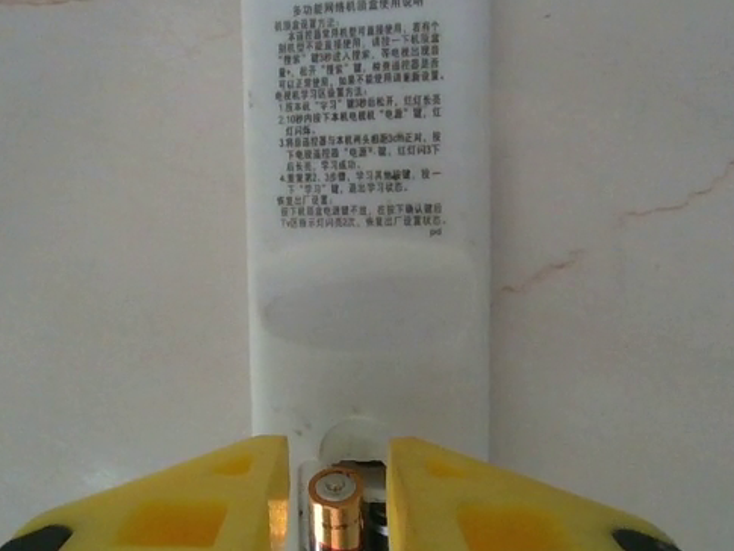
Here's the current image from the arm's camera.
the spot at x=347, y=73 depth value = 0.110 m
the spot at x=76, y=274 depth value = 0.140 m
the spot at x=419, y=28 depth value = 0.108 m
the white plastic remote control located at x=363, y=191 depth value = 0.111 m
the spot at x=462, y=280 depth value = 0.112 m
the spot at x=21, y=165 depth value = 0.138 m
